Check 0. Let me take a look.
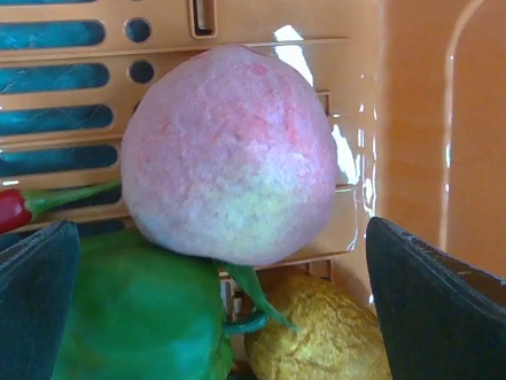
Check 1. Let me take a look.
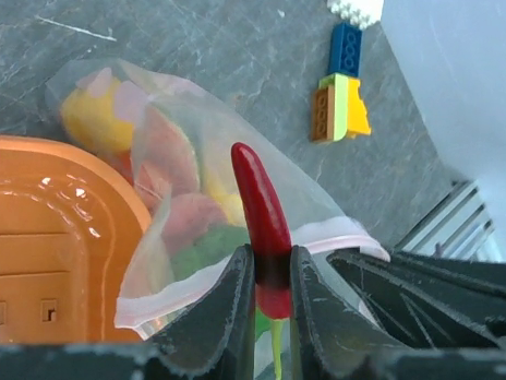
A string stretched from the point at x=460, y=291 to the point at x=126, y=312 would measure 0.14 m.
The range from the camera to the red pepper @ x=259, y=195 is 0.13 m.
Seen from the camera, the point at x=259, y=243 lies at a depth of 0.14 m.
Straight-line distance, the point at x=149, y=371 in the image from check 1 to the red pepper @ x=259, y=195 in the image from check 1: 0.10 m.
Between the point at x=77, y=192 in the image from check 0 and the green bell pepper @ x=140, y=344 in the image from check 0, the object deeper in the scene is the point at x=77, y=192 in the image from check 0.
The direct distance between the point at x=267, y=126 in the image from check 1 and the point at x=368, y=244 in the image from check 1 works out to 0.34 m.
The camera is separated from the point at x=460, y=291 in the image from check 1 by 0.20 m.
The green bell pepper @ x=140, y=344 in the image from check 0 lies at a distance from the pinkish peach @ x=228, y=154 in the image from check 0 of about 0.06 m.
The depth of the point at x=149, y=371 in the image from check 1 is 0.03 m.
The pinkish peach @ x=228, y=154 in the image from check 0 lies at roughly 0.13 m from the camera.
